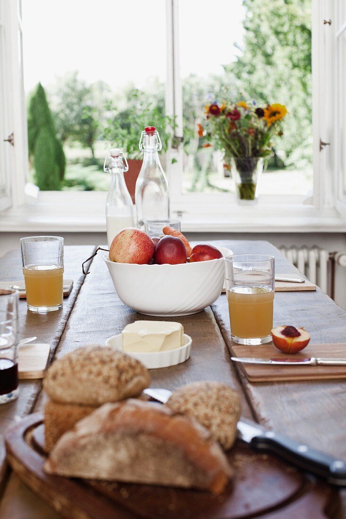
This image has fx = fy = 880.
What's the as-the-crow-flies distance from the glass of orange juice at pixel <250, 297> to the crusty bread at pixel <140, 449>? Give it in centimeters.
46.4 cm
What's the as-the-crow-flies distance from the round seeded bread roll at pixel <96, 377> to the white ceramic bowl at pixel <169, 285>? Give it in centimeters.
48.0 cm
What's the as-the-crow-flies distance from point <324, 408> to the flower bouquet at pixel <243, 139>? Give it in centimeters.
187.3 cm
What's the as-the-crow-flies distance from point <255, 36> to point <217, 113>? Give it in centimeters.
39.8 cm
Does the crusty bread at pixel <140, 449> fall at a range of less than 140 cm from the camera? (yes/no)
yes
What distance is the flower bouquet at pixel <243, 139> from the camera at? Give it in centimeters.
286.3 cm
